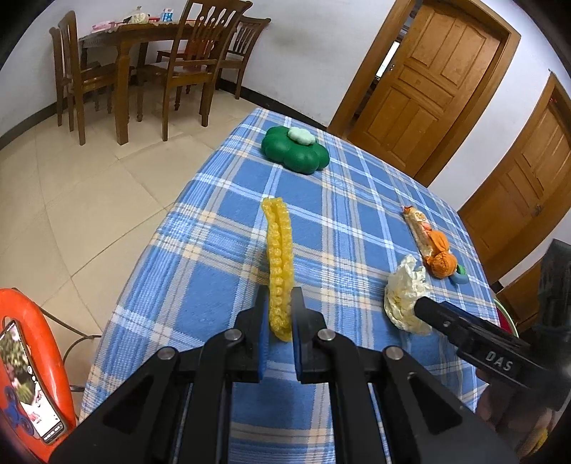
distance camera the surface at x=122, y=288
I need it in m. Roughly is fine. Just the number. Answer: 0.57
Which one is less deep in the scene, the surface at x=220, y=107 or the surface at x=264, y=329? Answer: surface at x=264, y=329
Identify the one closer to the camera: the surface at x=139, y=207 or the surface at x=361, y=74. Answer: surface at x=139, y=207
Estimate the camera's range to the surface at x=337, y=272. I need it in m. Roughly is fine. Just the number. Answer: 0.19
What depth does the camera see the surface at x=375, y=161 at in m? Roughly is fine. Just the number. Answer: 0.40
